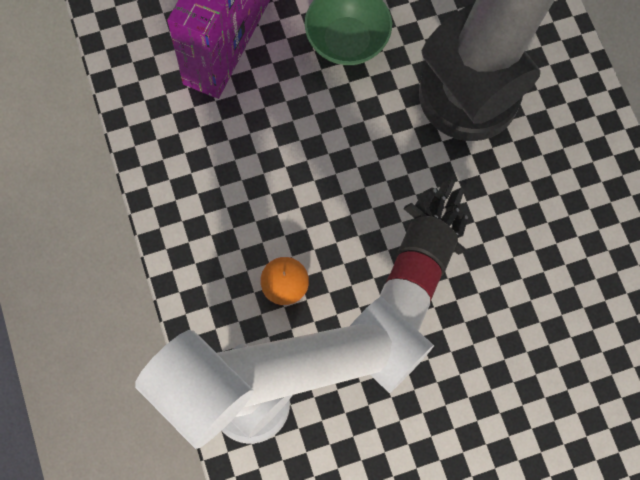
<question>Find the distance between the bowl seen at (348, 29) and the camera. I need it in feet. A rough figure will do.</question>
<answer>5</answer>
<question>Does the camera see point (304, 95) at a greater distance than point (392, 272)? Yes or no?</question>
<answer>Yes</answer>
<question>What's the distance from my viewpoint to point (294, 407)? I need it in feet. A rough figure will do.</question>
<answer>4</answer>
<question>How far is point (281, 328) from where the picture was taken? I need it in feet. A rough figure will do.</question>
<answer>4</answer>
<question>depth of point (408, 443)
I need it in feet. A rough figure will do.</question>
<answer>4</answer>
